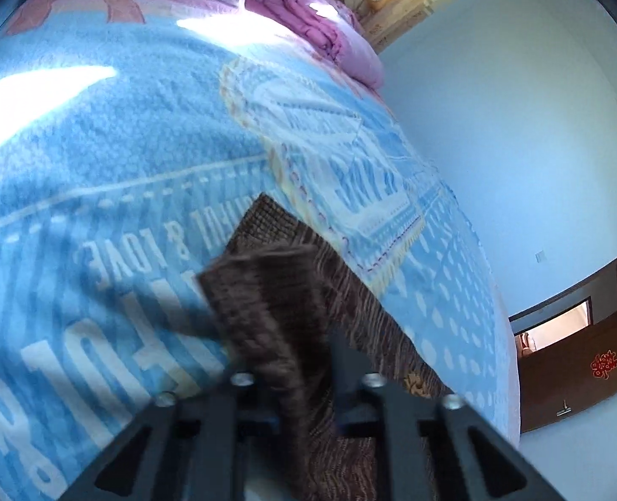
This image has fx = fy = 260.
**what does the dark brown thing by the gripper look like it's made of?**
knitted fabric

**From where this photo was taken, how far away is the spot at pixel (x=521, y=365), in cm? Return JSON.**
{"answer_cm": 197.6}

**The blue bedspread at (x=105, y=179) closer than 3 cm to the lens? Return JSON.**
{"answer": false}

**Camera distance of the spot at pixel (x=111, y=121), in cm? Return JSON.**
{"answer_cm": 8.1}

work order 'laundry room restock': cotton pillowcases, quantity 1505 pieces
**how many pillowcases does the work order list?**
the work order lists 1505 pieces.

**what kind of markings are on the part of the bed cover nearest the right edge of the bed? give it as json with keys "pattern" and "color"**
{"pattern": "dots", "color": "white"}

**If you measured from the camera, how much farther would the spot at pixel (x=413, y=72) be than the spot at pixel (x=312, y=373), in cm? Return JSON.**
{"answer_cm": 154.4}

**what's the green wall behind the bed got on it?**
the wall is actually light blue, with just a small pale plate visible on it.

